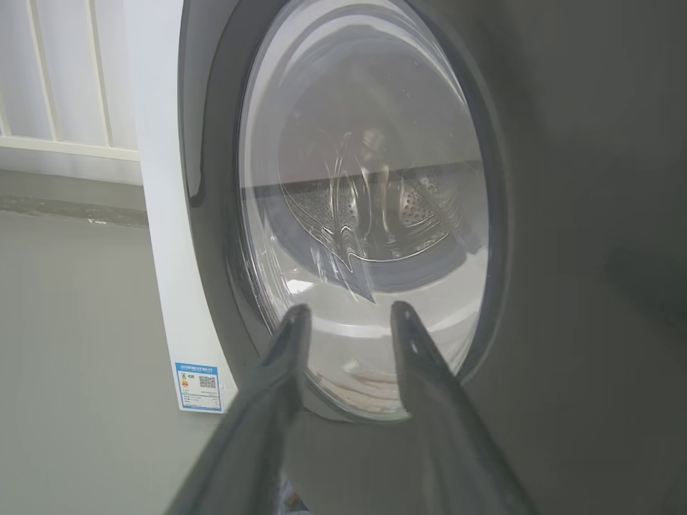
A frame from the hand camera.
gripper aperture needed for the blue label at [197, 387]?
7.9 centimetres

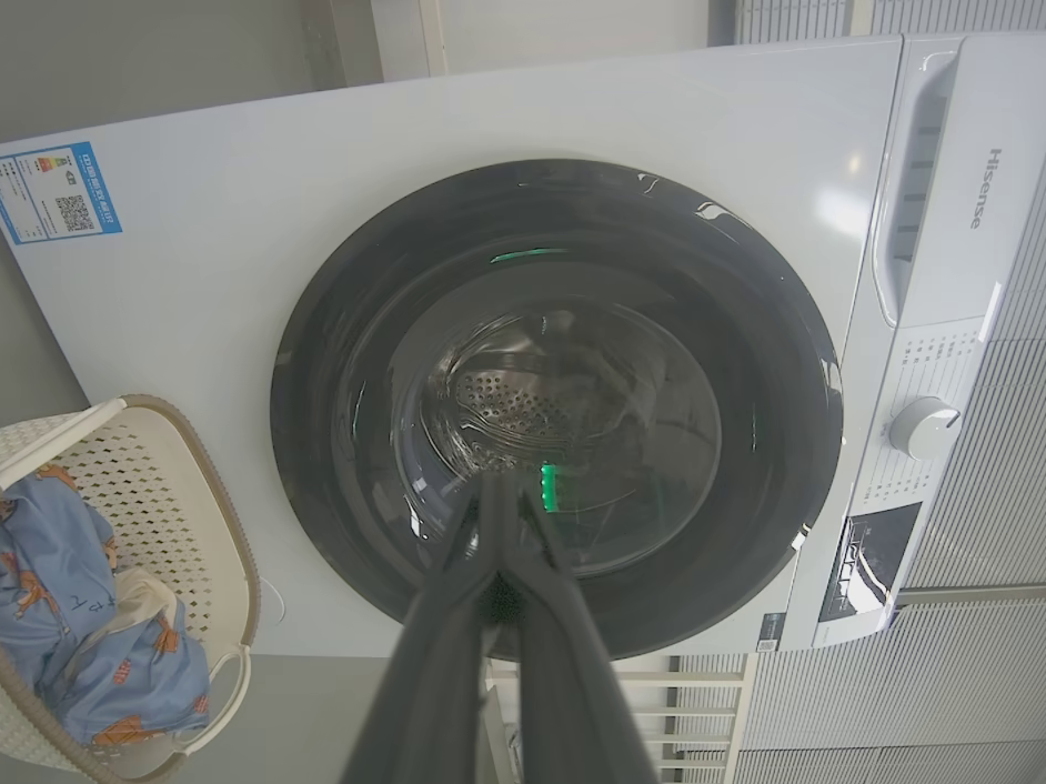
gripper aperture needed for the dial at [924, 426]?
5.1 centimetres

